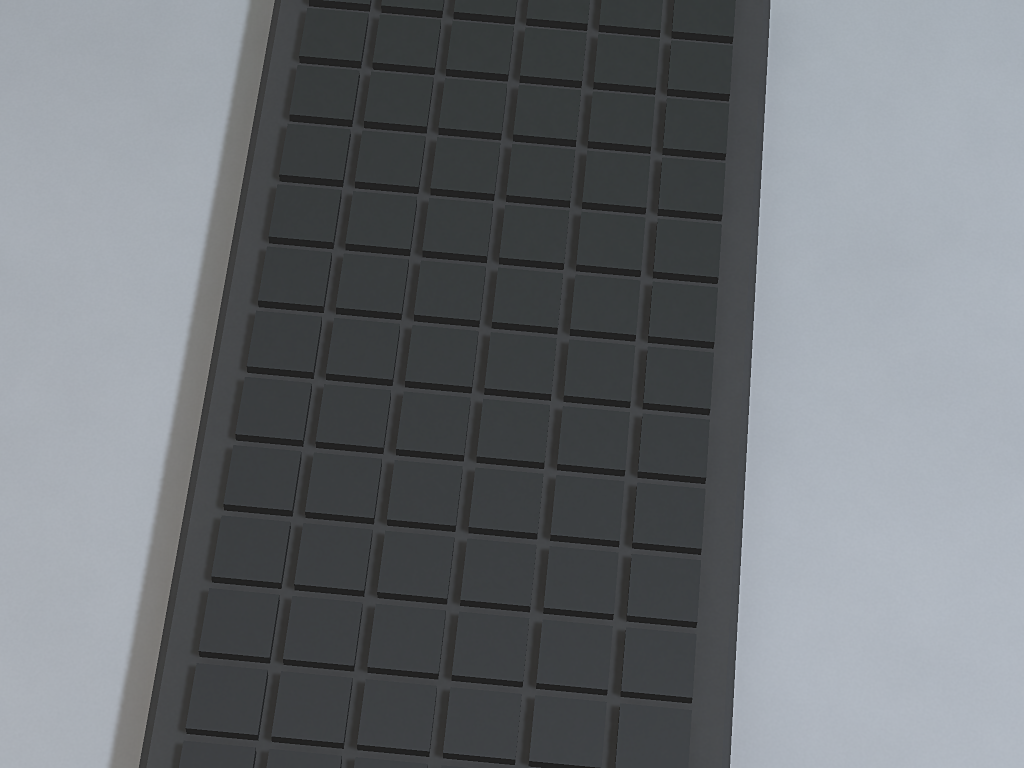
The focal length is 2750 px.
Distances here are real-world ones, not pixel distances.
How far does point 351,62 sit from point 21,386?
0.120 metres

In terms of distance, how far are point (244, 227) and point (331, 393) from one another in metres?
0.055

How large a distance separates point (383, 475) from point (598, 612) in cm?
6.2

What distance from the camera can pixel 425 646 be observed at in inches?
24.35

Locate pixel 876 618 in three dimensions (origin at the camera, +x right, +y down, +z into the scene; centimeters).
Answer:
(8.5, 5.5, 64.5)

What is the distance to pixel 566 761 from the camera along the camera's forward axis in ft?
1.984

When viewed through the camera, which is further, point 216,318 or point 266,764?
point 216,318

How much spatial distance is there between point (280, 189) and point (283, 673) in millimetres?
133

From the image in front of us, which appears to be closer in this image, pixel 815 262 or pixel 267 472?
pixel 267 472

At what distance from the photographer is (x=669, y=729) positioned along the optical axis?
23.99 inches

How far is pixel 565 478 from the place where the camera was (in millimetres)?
643

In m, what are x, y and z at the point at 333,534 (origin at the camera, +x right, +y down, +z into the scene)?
(-0.041, 0.035, 0.633)

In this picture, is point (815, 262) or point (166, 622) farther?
point (815, 262)

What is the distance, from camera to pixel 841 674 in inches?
25.06

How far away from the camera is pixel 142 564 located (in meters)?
0.647

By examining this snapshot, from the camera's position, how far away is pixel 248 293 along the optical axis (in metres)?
0.671

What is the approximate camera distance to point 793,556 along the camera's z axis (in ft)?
2.142
